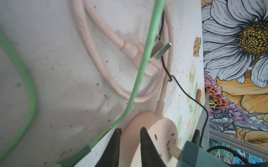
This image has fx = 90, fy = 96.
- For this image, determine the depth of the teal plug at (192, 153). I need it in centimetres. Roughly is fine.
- Around 11 centimetres.
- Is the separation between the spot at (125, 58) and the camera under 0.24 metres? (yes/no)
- yes
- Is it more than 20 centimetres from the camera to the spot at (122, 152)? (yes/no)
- no
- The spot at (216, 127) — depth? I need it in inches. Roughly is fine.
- 22 inches from the camera.
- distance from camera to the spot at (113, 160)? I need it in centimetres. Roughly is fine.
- Depth: 6 centimetres.
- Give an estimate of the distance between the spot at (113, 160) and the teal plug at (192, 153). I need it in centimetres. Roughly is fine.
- Looks like 10 centimetres.
